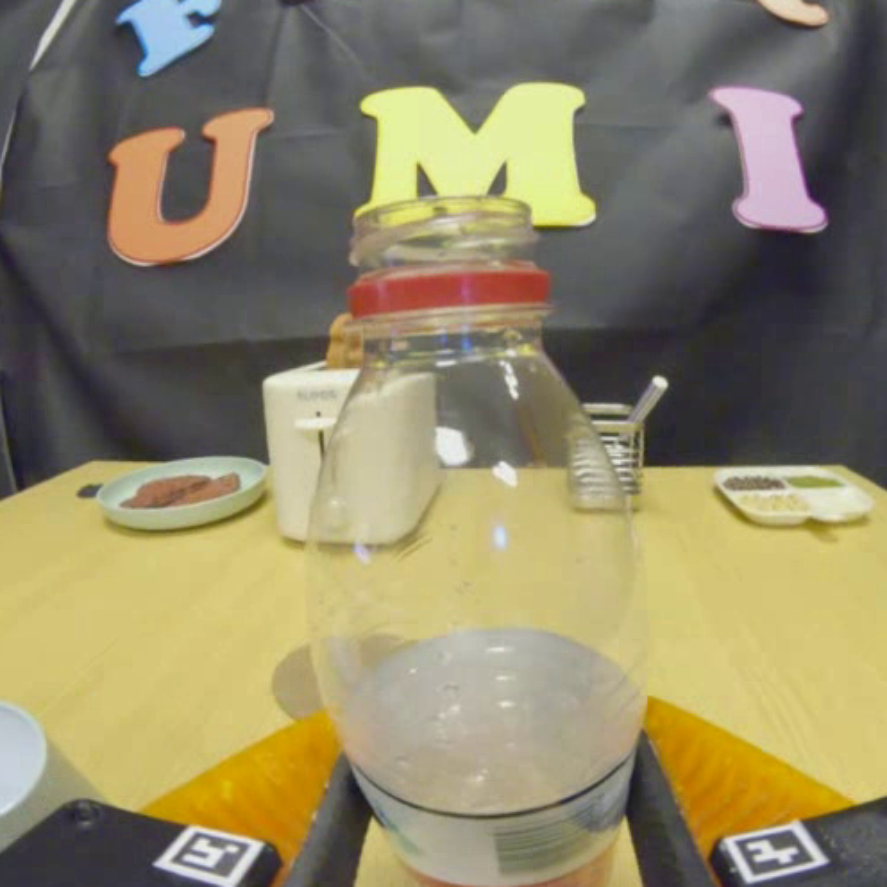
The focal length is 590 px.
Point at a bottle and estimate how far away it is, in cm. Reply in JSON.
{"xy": [480, 633], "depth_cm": 8.6}
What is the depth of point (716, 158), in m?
0.71
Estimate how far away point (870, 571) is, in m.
0.40
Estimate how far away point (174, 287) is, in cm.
79.9
